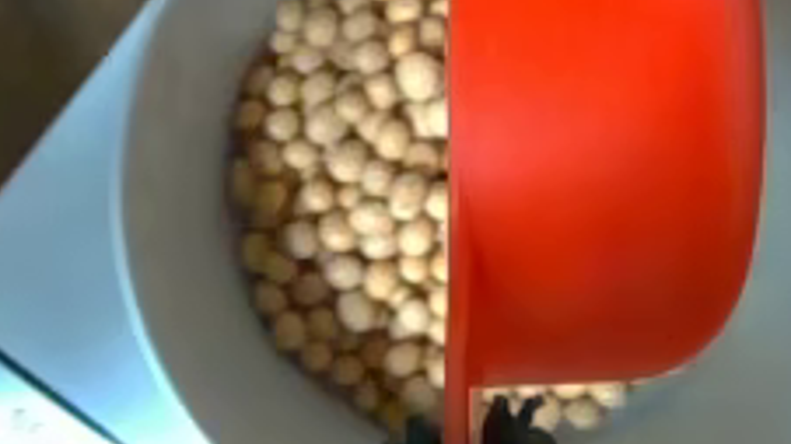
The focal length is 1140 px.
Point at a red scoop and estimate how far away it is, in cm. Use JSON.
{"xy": [603, 96], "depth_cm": 9.1}
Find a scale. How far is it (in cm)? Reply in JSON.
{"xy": [22, 354], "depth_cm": 21.9}
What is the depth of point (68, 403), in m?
0.22
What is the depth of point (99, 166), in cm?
21.9
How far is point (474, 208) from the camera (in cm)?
9.1
